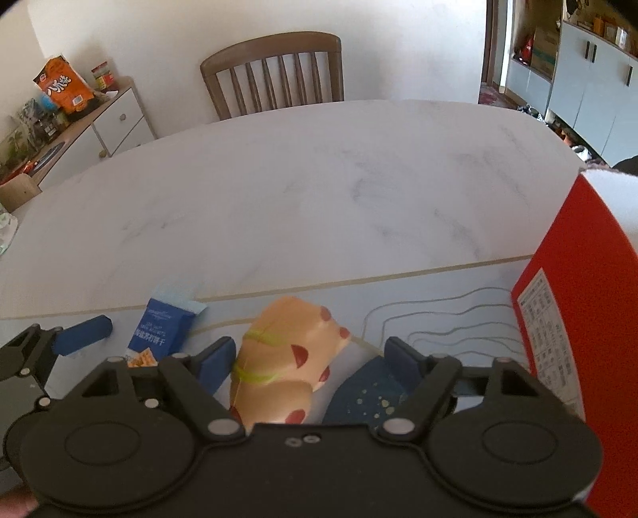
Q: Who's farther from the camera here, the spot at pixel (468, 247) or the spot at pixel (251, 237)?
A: Looks like the spot at pixel (251, 237).
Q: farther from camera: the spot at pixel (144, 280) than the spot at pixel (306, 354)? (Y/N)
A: Y
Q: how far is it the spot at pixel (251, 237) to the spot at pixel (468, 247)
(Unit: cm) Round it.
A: 17 cm or so.
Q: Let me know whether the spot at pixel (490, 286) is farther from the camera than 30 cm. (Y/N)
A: N
